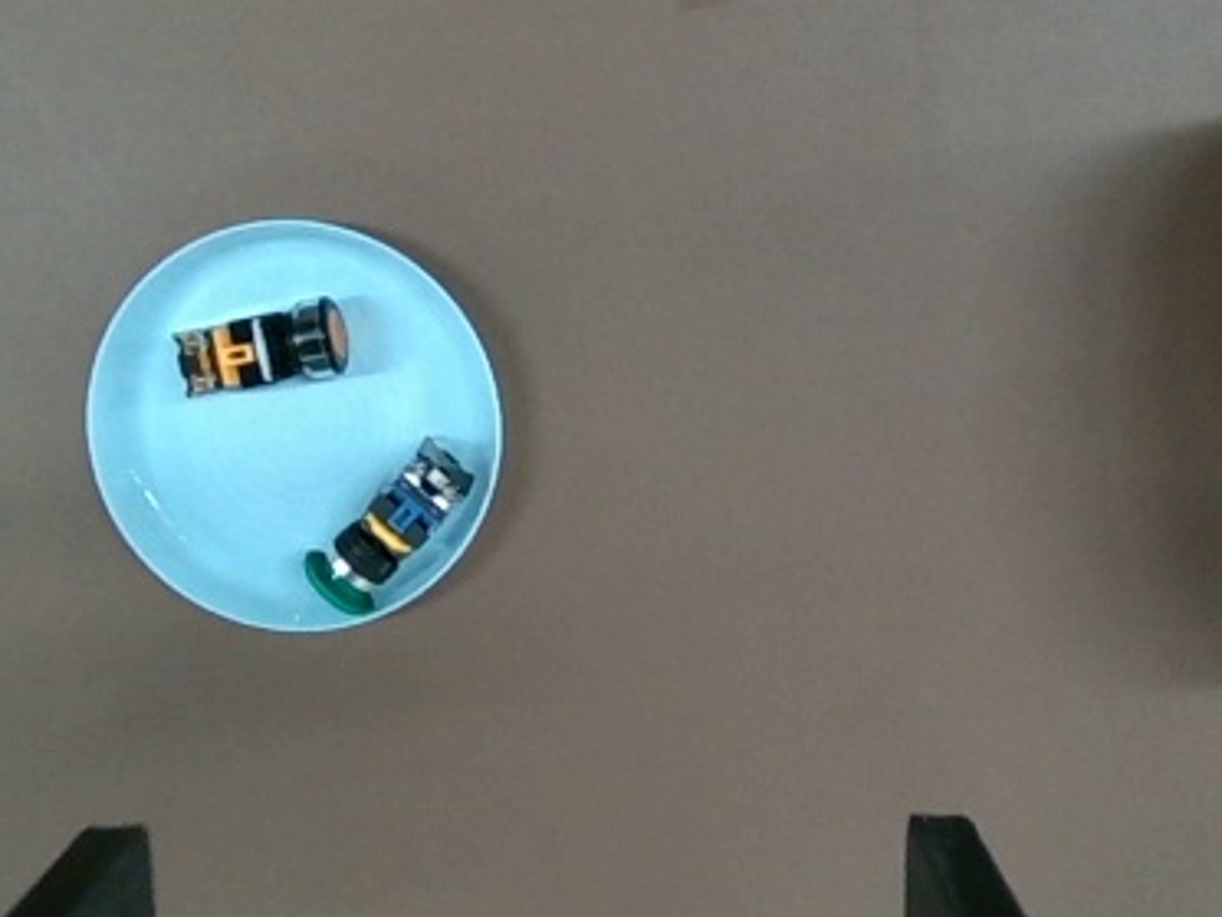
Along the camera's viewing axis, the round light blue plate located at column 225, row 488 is 59 centimetres out.
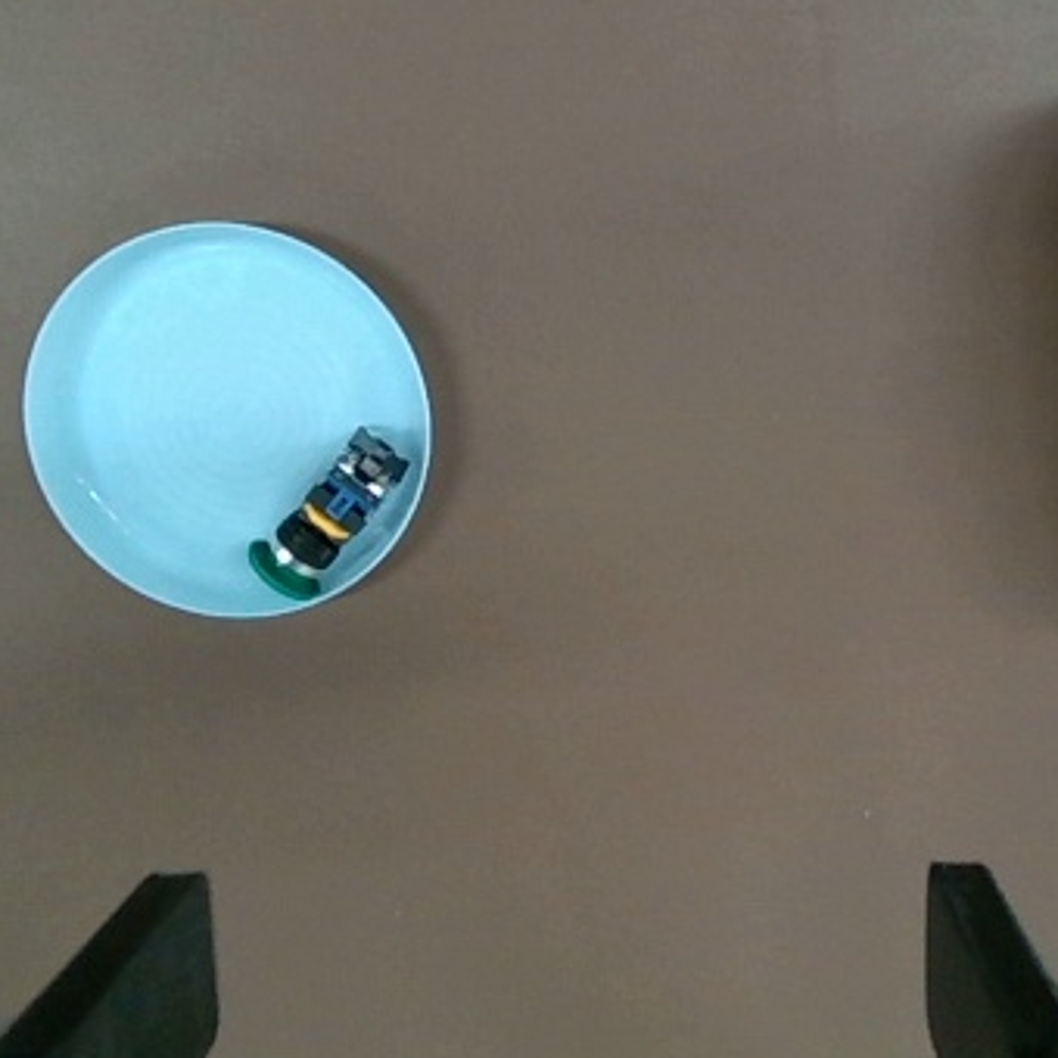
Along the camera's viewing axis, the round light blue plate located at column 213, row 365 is 56 centimetres out.
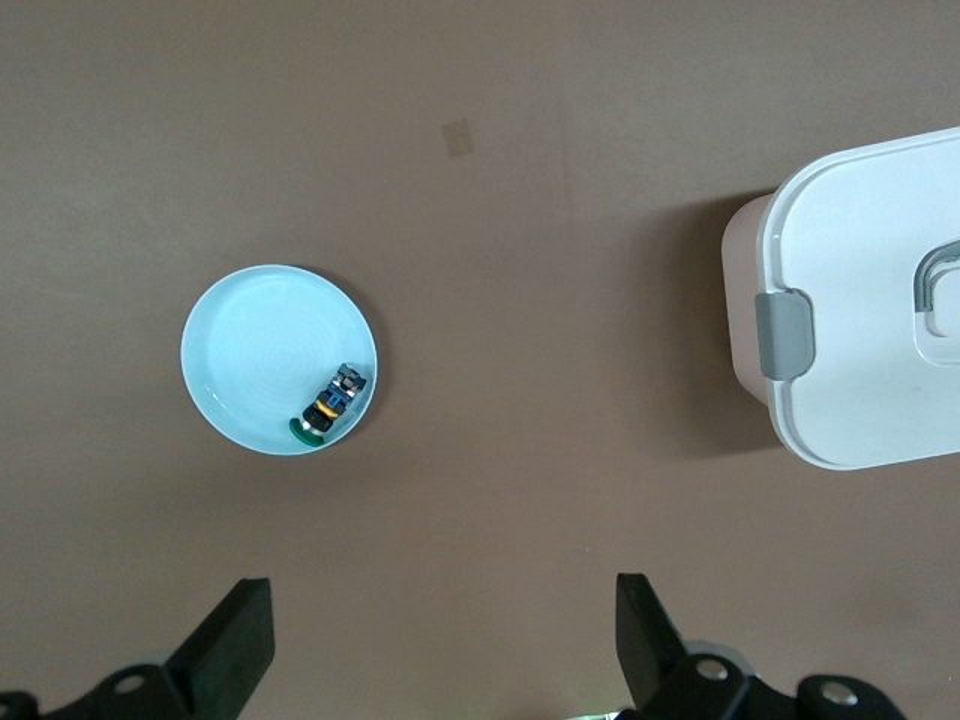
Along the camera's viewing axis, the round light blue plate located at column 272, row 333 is 56 centimetres out.
